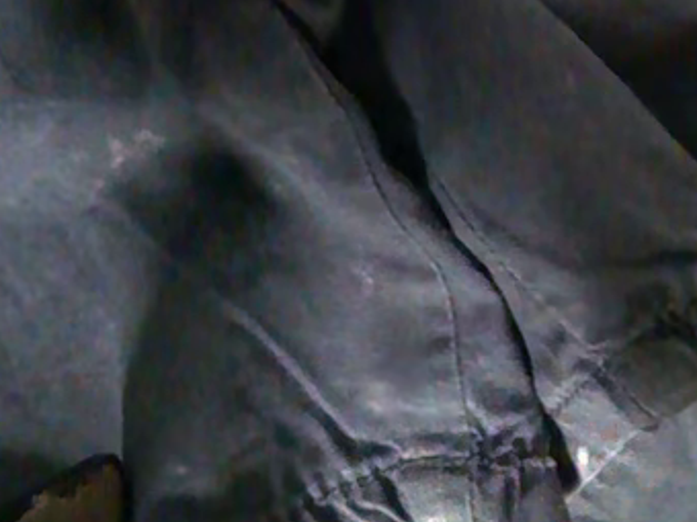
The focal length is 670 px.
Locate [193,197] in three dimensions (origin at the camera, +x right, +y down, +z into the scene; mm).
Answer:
(-25, -10, 114)

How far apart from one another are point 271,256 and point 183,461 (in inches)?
1.40

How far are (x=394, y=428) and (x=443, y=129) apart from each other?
48 mm

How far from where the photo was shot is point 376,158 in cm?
9.9

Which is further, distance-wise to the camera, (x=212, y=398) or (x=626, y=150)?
(x=212, y=398)

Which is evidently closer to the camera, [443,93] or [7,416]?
[443,93]

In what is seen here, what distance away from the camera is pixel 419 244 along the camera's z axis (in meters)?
0.10

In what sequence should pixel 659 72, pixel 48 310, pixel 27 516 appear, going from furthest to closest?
pixel 48 310, pixel 659 72, pixel 27 516

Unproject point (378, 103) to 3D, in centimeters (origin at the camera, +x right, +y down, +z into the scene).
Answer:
(0.5, -2.4, 10.1)

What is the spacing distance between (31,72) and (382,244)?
6.3 cm

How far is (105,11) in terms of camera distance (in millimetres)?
109

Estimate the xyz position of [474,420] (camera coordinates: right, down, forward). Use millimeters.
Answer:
(20, 26, 104)

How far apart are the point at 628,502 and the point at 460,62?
0.08m

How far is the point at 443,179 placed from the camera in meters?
0.10

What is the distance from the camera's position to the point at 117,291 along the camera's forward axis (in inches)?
4.93

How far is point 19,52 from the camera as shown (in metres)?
0.11

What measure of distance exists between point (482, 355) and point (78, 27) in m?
0.08

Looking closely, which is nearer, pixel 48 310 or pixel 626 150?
pixel 626 150

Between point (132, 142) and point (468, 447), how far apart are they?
0.244ft

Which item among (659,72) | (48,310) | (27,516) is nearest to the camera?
(27,516)

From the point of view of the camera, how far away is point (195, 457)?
0.11 metres

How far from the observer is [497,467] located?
0.10 m

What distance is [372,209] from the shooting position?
10.0cm
